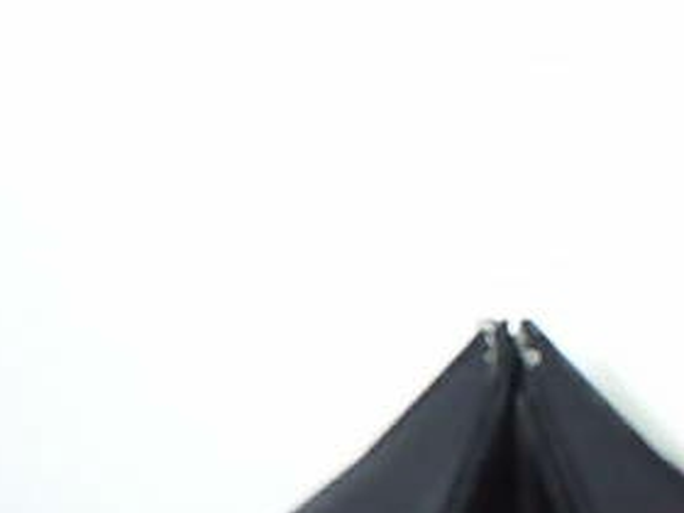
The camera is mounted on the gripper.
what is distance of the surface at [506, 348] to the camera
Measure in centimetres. 12.2 centimetres.
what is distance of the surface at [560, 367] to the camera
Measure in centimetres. 11.6 centimetres.
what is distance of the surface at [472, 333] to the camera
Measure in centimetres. 59.9 centimetres.
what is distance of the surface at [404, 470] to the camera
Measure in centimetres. 9.6 centimetres.
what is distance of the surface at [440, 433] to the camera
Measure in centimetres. 10.2 centimetres.
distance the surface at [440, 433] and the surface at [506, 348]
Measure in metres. 0.023 metres.
